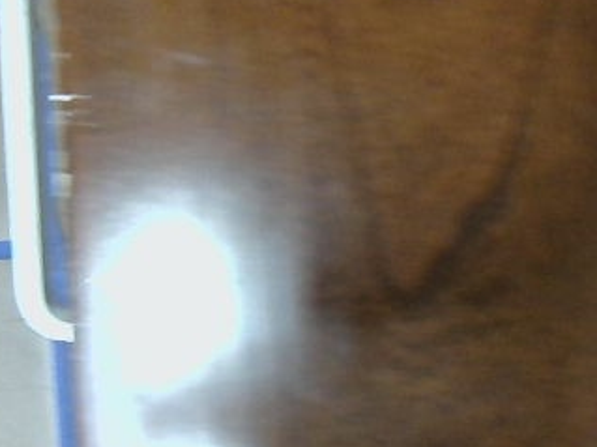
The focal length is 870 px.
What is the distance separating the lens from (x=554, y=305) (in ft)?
0.82

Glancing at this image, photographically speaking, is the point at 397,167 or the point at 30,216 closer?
the point at 397,167

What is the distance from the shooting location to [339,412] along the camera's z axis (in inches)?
10.15

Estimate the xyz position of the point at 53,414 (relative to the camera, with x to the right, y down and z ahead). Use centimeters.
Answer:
(-13.5, 10.6, 48.9)

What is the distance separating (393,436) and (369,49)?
0.11 meters

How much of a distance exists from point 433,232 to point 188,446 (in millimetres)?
97

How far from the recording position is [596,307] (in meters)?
0.25

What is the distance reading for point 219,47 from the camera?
0.25m

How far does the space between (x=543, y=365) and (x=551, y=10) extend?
103mm

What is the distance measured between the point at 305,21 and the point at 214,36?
26 mm

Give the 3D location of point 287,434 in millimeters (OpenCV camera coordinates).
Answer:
(-3, 63, 260)

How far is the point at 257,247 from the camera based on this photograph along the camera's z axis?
0.839 feet

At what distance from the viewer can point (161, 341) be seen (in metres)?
0.26

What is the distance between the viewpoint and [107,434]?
0.865ft

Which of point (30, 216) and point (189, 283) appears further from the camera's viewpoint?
point (30, 216)

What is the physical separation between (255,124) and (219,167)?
0.053ft

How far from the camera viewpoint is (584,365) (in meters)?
0.25

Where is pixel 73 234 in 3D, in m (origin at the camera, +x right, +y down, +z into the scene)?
(-0.065, 0.003, 0.259)

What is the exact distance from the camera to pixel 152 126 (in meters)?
0.26

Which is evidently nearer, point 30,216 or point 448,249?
point 448,249

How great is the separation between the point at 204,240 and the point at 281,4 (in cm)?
7.1
